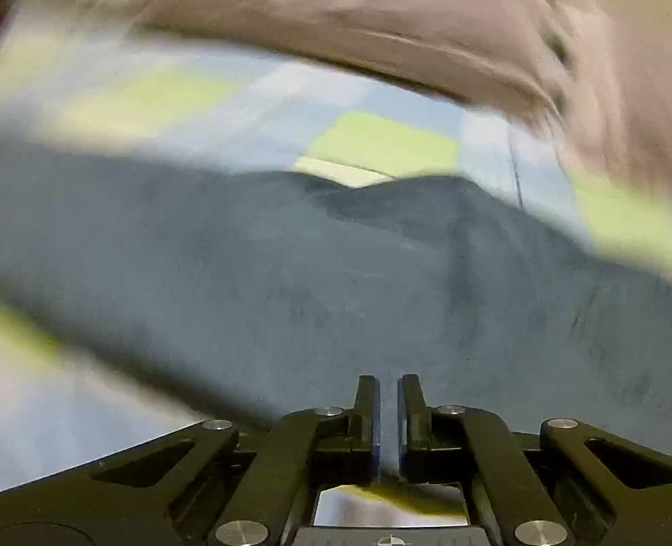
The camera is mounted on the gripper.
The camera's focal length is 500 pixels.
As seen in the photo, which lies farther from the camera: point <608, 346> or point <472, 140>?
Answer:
point <472, 140>
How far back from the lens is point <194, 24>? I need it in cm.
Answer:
77.7 cm
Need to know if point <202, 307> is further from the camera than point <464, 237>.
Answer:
no
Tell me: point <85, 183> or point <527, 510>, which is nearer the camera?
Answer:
point <527, 510>
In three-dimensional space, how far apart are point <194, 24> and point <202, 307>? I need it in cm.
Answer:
73.4 cm
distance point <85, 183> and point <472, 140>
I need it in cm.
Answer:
39.4 cm
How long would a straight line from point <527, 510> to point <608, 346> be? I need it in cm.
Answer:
21.1 cm
